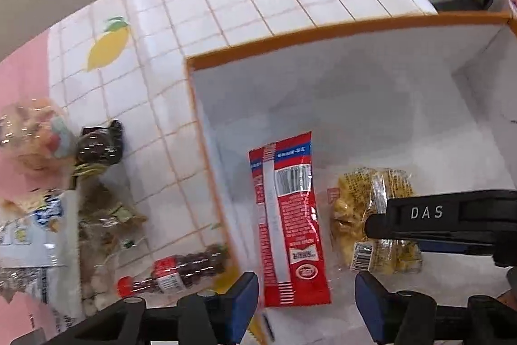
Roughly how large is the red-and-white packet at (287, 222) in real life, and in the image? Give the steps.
Physical span ~ 12.8 cm
Opposite edges: (278, 141), (298, 305)
Span in the image = sqrt((298 - 278)**2 + (305 - 141)**2) = 165 px
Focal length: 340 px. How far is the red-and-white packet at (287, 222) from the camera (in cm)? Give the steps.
Depth = focal length * physical span / span in the image = 340 * 12.8 / 165 = 26.4 cm
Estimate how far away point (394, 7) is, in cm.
35.3
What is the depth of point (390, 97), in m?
0.315
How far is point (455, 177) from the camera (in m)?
0.303
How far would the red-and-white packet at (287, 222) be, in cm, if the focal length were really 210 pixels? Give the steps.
Depth = focal length * physical span / span in the image = 210 * 12.8 / 165 = 16.3 cm
